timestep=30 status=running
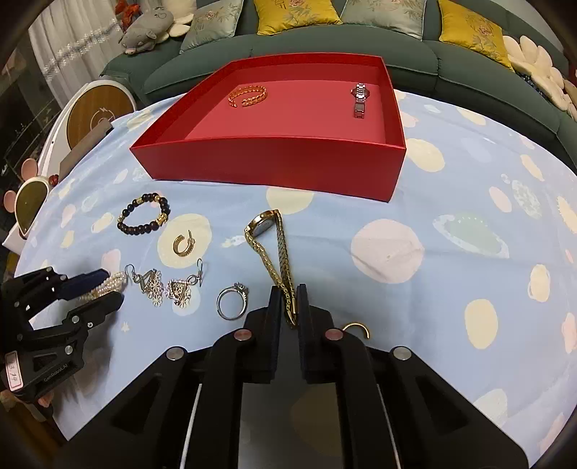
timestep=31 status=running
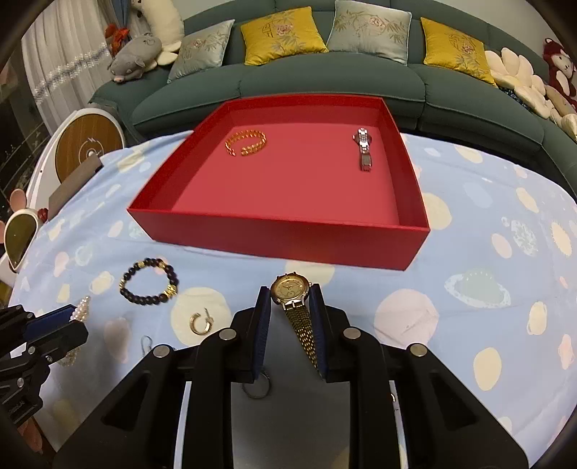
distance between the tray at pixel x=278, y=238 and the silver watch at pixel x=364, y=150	17.1 centimeters
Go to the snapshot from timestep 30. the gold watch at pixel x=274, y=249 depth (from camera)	14.4 centimeters
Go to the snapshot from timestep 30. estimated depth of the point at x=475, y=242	12.0 centimeters
